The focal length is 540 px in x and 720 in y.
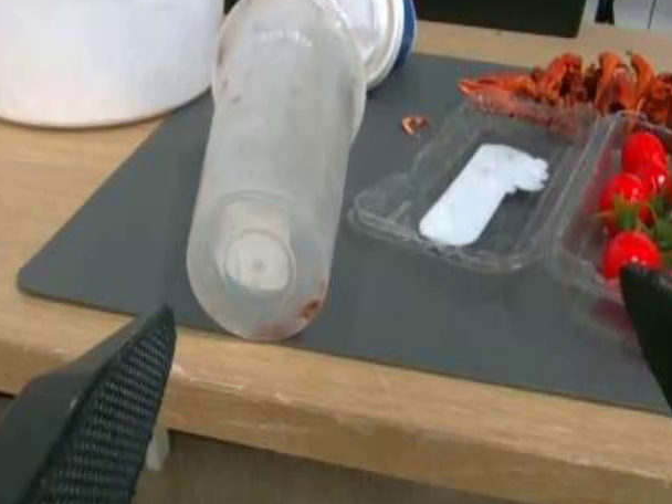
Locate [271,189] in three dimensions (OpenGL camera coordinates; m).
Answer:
(-0.025, 0.018, -0.212)

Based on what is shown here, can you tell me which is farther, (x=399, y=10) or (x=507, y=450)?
(x=399, y=10)

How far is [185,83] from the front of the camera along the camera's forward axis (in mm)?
417

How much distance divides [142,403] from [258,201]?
4.53 inches

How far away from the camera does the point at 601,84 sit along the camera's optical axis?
43.8cm

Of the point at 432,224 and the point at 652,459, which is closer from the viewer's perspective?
the point at 652,459

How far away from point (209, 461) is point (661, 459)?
44.01 inches

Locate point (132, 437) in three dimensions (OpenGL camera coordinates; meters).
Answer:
(-0.037, -0.025, -0.099)

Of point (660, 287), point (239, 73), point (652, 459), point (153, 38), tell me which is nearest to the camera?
point (660, 287)

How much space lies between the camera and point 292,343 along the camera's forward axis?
241mm

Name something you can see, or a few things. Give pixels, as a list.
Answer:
- clear plastic cup (277, 161)

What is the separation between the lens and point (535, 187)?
0.343m

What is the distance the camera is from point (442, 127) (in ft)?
1.353

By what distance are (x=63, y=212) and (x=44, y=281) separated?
58 mm

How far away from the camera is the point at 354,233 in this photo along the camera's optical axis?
0.305 meters

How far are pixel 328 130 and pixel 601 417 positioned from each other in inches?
5.97

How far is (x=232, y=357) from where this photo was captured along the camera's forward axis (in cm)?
23.3

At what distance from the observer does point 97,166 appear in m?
0.353
